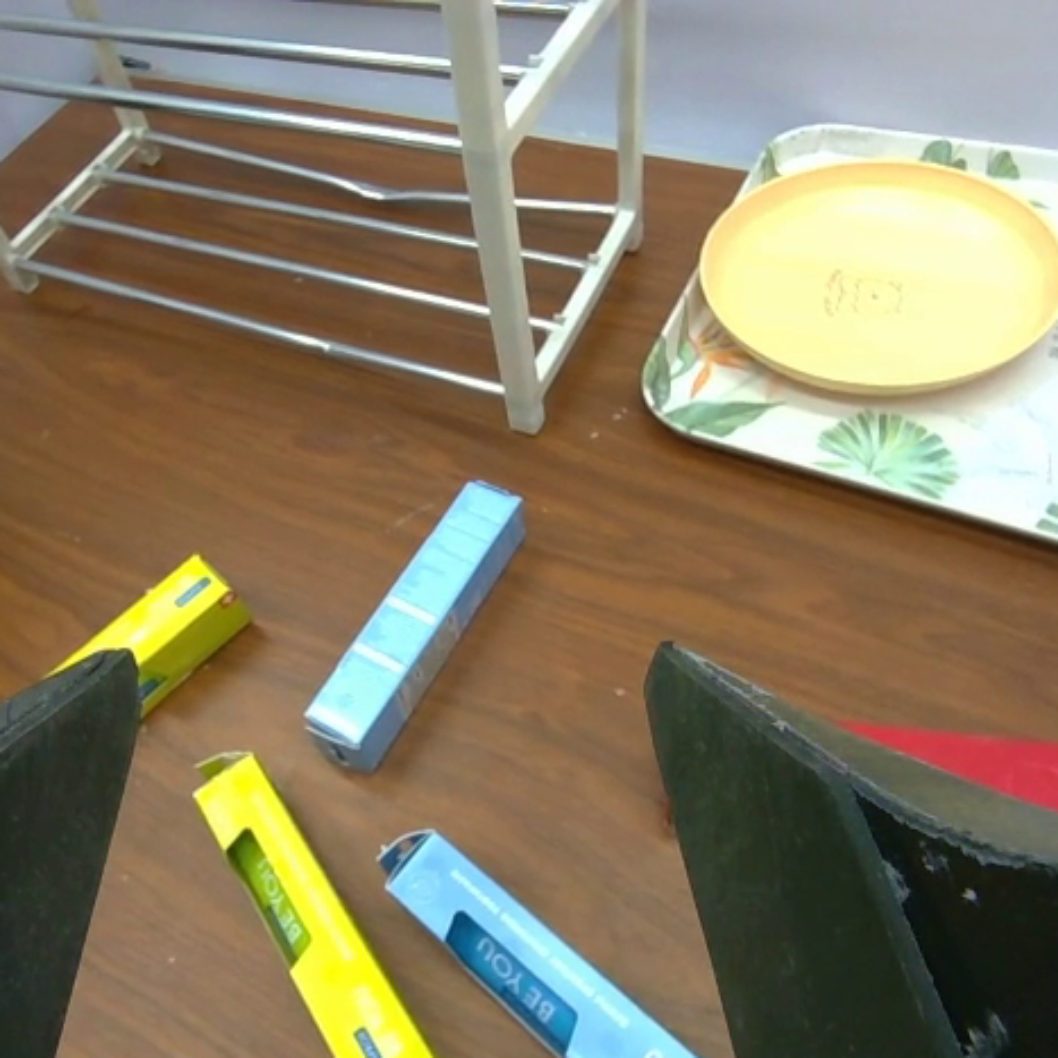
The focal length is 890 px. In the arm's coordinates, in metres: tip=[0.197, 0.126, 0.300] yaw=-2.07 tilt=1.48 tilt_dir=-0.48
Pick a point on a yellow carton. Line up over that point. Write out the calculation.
Yellow carton: pixel (368, 1029)
Spot straight below the gripper: (519, 953)
Error right in the picture ~ -0.061 m
Error up in the picture ~ -0.026 m
Picture right, in the arm's axes = (cos(yaw), sin(yaw)) = (cos(-2.07), sin(-2.07)) = (-0.479, -0.878)
Picture up, in the arm's axes = (-sin(yaw), cos(yaw)) = (0.878, -0.479)
Move = error right * picture right + error up * picture up = -0.061 * (-0.479, -0.878) + (-0.026) * (0.878, -0.479) = (0.006, 0.066) m
Goal = tip + move = (0.197, 0.126) + (0.006, 0.066) = (0.203, 0.192) m
Distance to move = sqrt(0.006**2 + 0.066**2) = 0.066 m
Lined up to begin with (within 0.02 m)? 0.066 >= 0.02, so no
